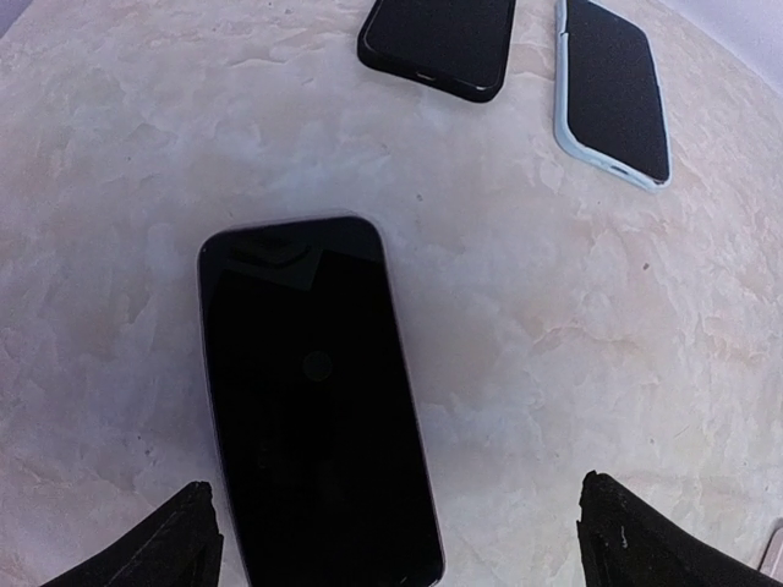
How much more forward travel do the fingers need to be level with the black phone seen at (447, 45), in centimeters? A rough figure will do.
Roughly 17 centimeters.
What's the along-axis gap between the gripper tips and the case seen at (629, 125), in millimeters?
It's 162 millimeters.
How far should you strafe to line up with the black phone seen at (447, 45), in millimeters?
Should be 27 millimeters to the right.
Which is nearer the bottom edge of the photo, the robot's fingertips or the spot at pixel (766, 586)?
The spot at pixel (766, 586) is nearer the bottom of the photo than the robot's fingertips.
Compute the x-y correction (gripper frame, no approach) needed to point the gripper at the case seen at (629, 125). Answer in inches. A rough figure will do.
Go 5 inches to the right and 3 inches up.
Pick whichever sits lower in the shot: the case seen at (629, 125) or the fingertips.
In the shot, the fingertips appear lower than the case seen at (629, 125).
